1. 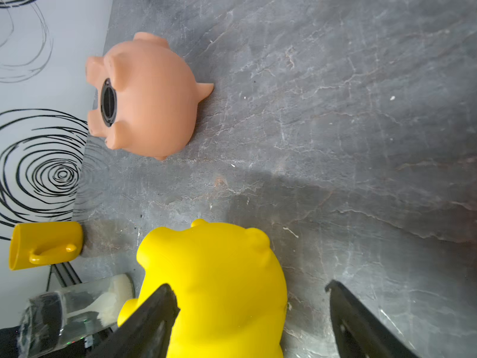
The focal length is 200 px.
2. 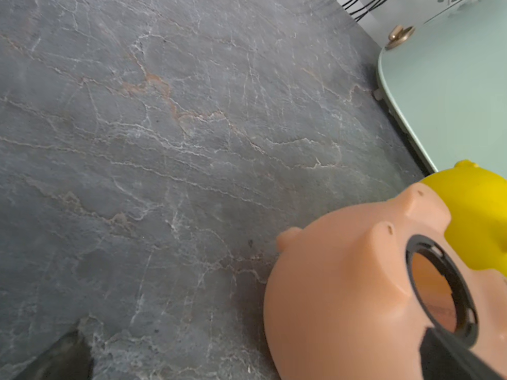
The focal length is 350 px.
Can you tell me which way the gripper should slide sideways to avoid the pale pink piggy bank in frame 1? Right.
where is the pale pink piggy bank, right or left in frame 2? Right.
